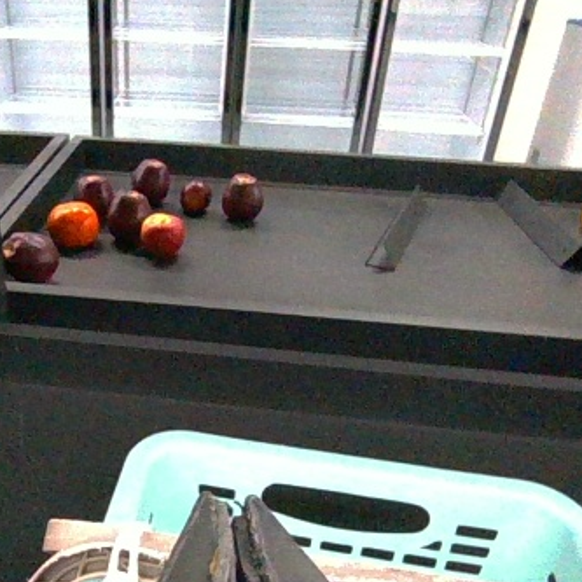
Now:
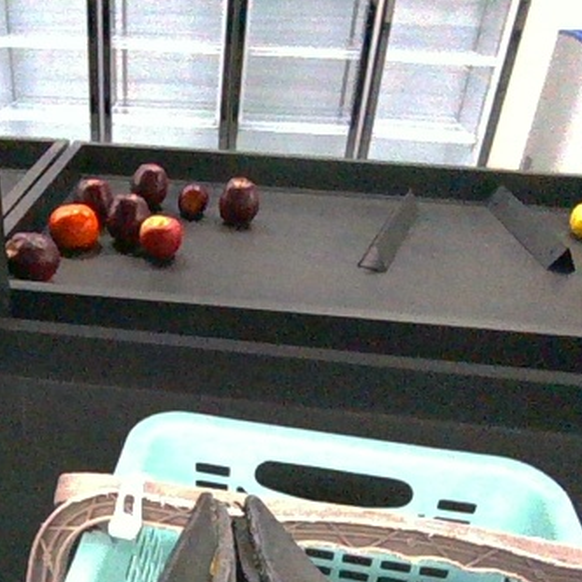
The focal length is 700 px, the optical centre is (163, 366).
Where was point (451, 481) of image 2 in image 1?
[472, 507]
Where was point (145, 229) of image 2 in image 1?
[147, 228]
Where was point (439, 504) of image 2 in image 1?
[458, 530]
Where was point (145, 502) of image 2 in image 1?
[143, 557]
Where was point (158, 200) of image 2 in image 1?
[159, 196]
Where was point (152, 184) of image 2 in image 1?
[154, 180]
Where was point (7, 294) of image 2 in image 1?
[4, 297]
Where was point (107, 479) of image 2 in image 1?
[101, 529]
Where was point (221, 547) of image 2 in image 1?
on the gripper
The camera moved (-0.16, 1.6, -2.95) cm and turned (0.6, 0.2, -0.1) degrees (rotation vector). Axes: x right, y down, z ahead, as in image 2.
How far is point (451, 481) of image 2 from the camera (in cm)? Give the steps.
Same point in image 1: (472, 507)
Lens distortion: small
With the camera's turn undone = (472, 507) rotated by (-0.6, -0.2, 0.1) degrees = (469, 515)
Disparity in y = 515 − 481 = 34 px
Pixels from centre = 515 − 366 = 149 px
Depth = (focal length × move down − pixels from centre × move ahead) ÷ disparity = (700 × 1.6 − 149 × (-2.95)) ÷ 34 = (1120 − (-439.55)) ÷ 34 = 1559.55 ÷ 34 = 45.9 cm
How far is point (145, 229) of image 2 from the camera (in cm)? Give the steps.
Same point in image 1: (147, 228)
Lens distortion: small
With the camera's turn undone = (147, 228) rotated by (-0.6, -0.2, 0.1) degrees = (145, 236)
Disparity in y = 236 − 229 = 7 px, too small to triangulate
Estimated depth ≈ 121.0 cm
